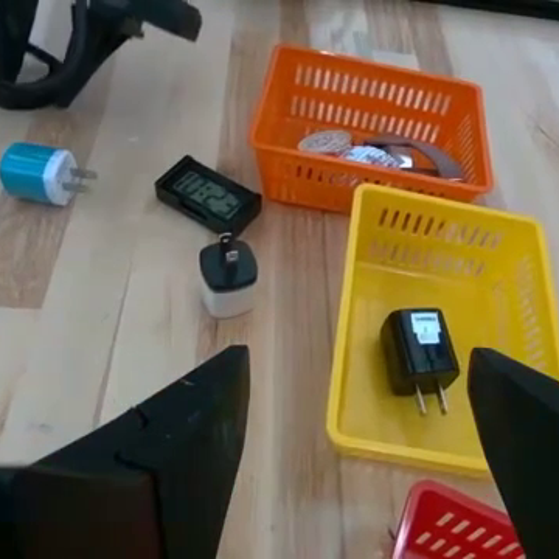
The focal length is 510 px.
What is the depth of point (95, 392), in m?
0.259
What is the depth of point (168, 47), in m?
0.434
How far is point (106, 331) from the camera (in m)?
0.279
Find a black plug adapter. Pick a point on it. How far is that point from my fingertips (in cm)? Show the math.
Where the fingertips would meet: pixel (362, 367), depth ≈ 10.9 cm
Black plug adapter: pixel (420, 350), depth ≈ 26.2 cm
Ahead = object depth − fingertip depth = 26.2 − 10.9 = 15.3 cm
Right of the fingertips ≈ 4.5 cm
Down from the fingertips ≈ 1.7 cm
Distance = √(ahead² + right² + down²) = √(15.3² + 4.5² + 1.7²) = 16.0 cm
